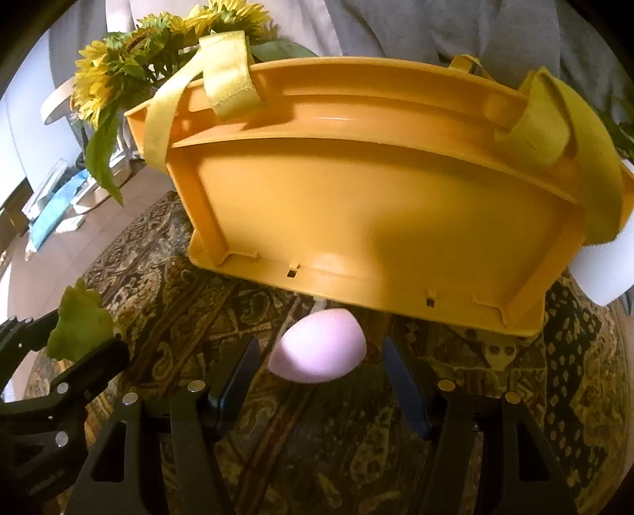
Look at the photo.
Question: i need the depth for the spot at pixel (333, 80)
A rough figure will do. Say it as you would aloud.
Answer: Seven centimetres.

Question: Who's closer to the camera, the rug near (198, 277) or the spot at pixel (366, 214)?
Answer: The spot at pixel (366, 214).

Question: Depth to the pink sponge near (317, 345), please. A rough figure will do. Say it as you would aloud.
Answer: Twelve centimetres.

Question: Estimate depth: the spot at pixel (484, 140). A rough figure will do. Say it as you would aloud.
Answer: Six centimetres.

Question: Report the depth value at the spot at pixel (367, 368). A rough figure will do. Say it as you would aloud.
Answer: Fourteen centimetres.

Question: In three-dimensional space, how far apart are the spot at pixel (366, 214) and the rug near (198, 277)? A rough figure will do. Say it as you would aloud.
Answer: Fifteen centimetres.

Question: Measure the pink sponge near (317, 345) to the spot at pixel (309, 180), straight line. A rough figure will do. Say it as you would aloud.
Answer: Eight centimetres.

